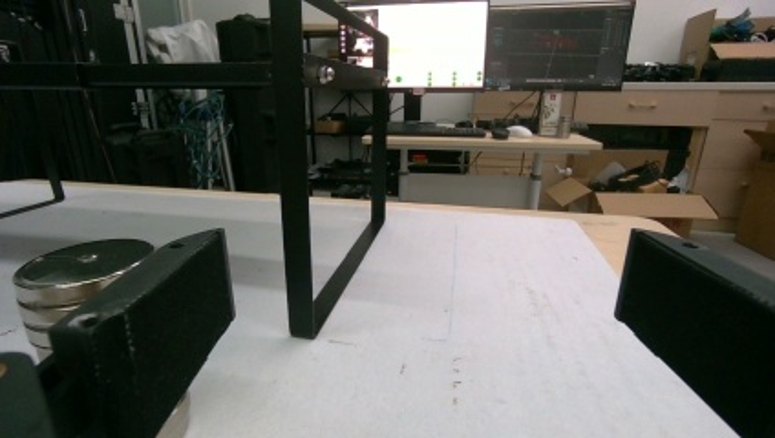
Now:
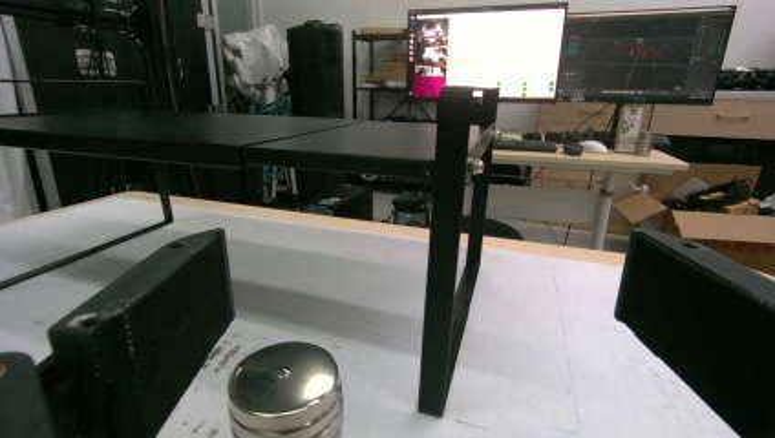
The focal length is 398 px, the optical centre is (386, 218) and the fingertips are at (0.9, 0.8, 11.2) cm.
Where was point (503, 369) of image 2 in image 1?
[387, 298]
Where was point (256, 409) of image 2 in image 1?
[40, 282]
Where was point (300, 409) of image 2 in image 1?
[100, 278]
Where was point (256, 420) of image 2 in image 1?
[37, 293]
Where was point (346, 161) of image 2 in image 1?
[196, 71]
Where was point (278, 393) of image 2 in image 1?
[73, 270]
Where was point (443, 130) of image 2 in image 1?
[276, 24]
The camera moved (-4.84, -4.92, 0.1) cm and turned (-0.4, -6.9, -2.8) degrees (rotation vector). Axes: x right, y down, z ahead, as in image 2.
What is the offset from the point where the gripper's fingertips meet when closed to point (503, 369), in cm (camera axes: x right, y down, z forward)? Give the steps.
Match in image 1: (387, 298)
Lens distortion: small
Corrected for the turn = (387, 298) rotated by (0.4, 6.9, 2.8) degrees = (431, 297)
Disparity in x = 431 - 503 = -72 px
Pixels from centre = 431 - 386 = 45 px
Depth = (focal length · move right - pixels from centre · move ahead) / disparity = (398 · (-4.84) - 45 · 0.1) / (-72) = (-1926.32 - 4.5) / (-72) = -1930.82 / (-72) = 26.8 cm
Right of the camera = (x - centre x) · depth / focal length = (503 - 386) · 26.8 / 398 = 7.9 cm
Down from the camera = (y - centre y) · depth / focal length = (369 - 218) · 26.8 / 398 = 10.2 cm
Offset = (right, down, depth) - fingertips = (7.9, 10.2, 26.8) - (0.9, 0.8, 11.2) = (7.0, 9.4, 15.6) cm
Would the fingertips close on that exact spot? no
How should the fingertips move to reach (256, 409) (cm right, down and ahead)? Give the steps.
Match in image 1: (40, 282)
Lens distortion: small
Corrected for the turn = (40, 282) rotated by (0.4, 6.9, 2.8) degrees = (114, 259)
Disparity in y = 259 - 409 = -150 px
Pixels from centre = 259 - 218 = 41 px
Depth = (focal length · move down - pixels from centre · move ahead) / disparity = (398 · (-4.92) - 41 · 0.1) / (-150) = (-1958.16 - 4.1) / (-150) = -1962.26 / (-150) = 13.1 cm
Right of the camera = (x - centre x) · depth / focal length = (256 - 386) · 13.1 / 398 = -4.3 cm
Down from the camera = (y - centre y) · depth / focal length = (409 - 218) · 13.1 / 398 = 6.3 cm
Offset = (right, down, depth) - fingertips = (-4.3, 6.3, 13.1) - (0.9, 0.8, 11.2) = (-5.2, 5.5, 1.9) cm
Would the fingertips close on that exact spot? no
